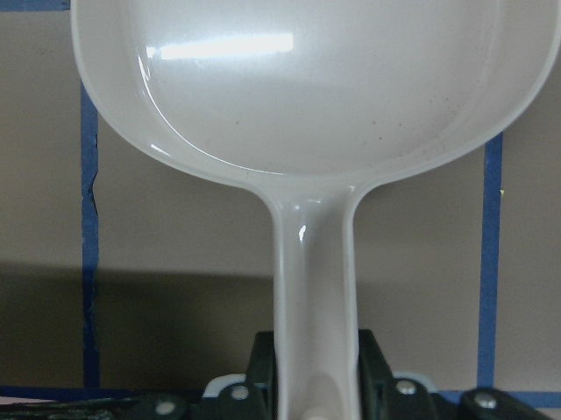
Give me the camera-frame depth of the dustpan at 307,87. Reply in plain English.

The dustpan at 307,87 sits 22.8 cm from the camera.

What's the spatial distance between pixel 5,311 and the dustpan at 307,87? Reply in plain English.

The vector from pixel 5,311 to the dustpan at 307,87 has a length of 22.9 cm.

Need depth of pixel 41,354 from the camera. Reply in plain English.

Looking through the camera, pixel 41,354 is about 25.2 cm away.

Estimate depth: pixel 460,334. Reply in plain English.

Along the camera's viewing axis, pixel 460,334 is 24.4 cm out.

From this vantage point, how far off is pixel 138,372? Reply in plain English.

The estimated depth of pixel 138,372 from the camera is 25.0 cm.

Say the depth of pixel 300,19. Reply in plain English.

In this image, the depth of pixel 300,19 is roughly 22.5 cm.

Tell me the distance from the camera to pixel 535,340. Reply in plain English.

The distance from the camera to pixel 535,340 is 24.3 cm.

